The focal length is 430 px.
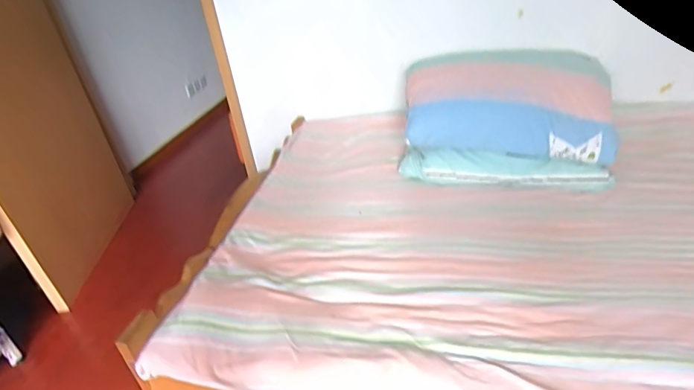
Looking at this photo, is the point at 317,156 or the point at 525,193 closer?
the point at 525,193

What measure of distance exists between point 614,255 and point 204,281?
3.476 feet

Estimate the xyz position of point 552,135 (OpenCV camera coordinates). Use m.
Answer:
(0.602, -0.175, 1.266)

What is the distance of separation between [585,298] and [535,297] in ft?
0.345

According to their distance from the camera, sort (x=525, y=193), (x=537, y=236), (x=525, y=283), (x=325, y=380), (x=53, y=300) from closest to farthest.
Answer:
(x=325, y=380) < (x=525, y=283) < (x=537, y=236) < (x=525, y=193) < (x=53, y=300)

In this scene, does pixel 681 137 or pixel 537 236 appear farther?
pixel 681 137

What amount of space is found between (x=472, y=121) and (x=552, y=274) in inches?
19.40

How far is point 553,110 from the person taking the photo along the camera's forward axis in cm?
124.6

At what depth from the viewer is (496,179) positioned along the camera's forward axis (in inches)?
54.48

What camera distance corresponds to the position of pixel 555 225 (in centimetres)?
125.8

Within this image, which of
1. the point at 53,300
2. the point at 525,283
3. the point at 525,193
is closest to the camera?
the point at 525,283

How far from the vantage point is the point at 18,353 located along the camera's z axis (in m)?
1.684

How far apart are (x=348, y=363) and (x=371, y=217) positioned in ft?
1.905

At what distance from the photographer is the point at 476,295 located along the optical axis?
1.028 m

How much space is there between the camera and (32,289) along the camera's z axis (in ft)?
6.933

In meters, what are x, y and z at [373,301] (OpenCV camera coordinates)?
(0.063, 0.254, 1.027)

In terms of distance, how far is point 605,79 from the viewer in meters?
1.428

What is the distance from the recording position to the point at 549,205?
1331 millimetres

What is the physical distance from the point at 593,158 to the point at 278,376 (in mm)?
1077

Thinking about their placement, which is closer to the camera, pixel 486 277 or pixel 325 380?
pixel 325 380

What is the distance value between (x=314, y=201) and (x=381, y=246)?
1.055 ft

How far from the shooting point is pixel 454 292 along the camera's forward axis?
40.89 inches

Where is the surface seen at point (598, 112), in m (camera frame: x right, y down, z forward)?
(0.780, -0.255, 1.344)
